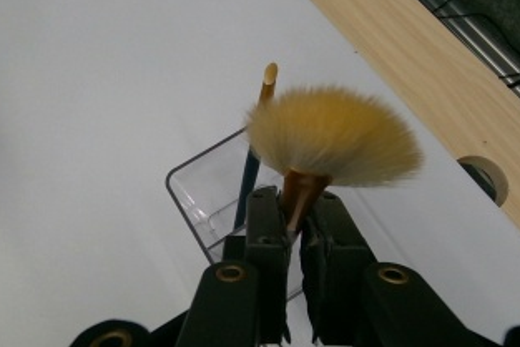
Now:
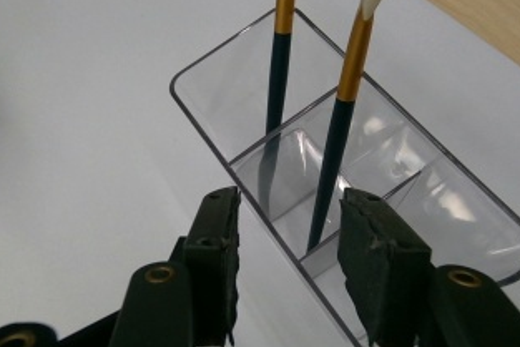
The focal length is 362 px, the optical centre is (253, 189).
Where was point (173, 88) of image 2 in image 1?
[168, 183]
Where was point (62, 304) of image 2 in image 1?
[52, 319]
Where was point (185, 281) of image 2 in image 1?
on the gripper
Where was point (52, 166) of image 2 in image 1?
[44, 193]
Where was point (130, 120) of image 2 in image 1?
[119, 157]
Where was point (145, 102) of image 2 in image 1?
[133, 142]
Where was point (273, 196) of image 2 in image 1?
hidden
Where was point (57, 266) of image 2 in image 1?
[48, 285]
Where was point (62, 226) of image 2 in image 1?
[53, 250]
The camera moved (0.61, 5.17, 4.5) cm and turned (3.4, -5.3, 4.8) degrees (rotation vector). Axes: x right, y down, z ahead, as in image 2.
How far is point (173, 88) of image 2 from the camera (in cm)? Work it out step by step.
In image 1: (168, 183)
Lens distortion: small
With the camera's turn undone = (168, 183) rotated by (-3.4, 5.3, -4.8) degrees = (203, 210)
Parallax in y = 210 - 88 = 122 px
Pixels from centre = 210 - 189 = 21 px
Depth = (focal length · move down - pixels from centre · move ahead) / parallax = (362 · 5.17 - 21 · 4.5) / 122 = (1871.54 - 94.5) / 122 = 1777.04 / 122 = 14.6 cm
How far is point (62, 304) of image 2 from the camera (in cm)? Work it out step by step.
In image 1: (52, 319)
Lens distortion: small
With the camera's turn undone = (52, 319) rotated by (-3.4, 5.3, -4.8) degrees = (102, 352)
Parallax in y = 352 - 304 = 48 px
Pixels from centre = 352 - 189 = 163 px
Depth = (focal length · move down - pixels from centre · move ahead) / parallax = (362 · 5.17 - 163 · 4.5) / 48 = (1871.54 - 733.5) / 48 = 1138.04 / 48 = 23.7 cm
